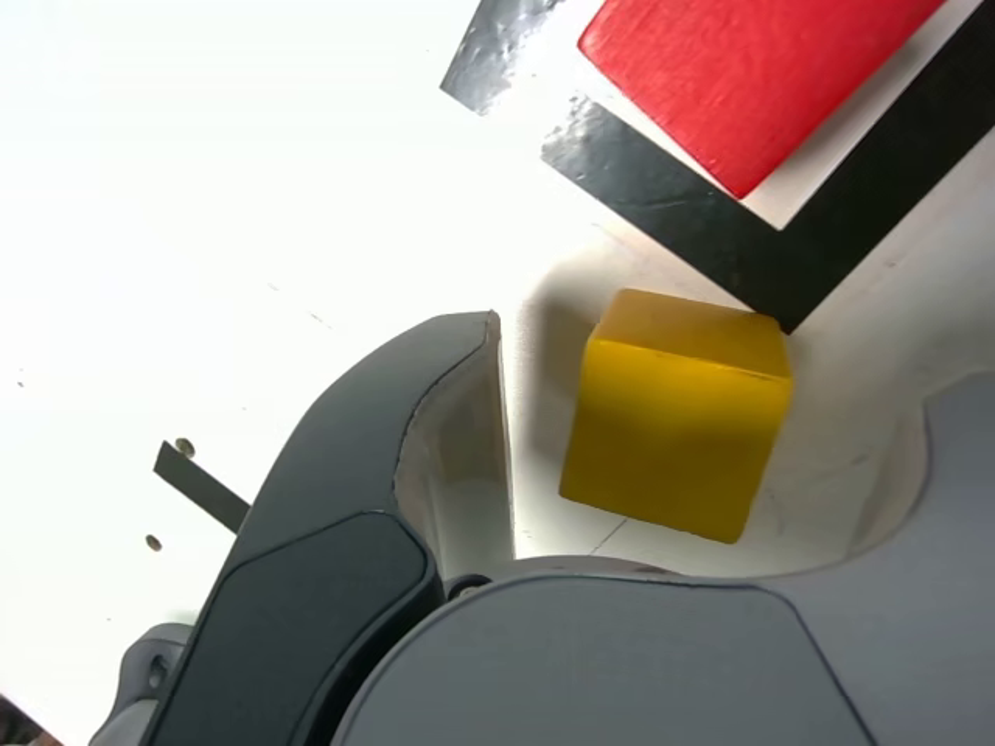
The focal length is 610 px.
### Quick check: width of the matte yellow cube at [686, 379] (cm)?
3.9

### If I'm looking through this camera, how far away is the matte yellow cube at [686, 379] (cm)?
11.9

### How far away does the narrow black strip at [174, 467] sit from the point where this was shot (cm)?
24.5

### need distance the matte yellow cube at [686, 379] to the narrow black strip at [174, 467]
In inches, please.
8.4

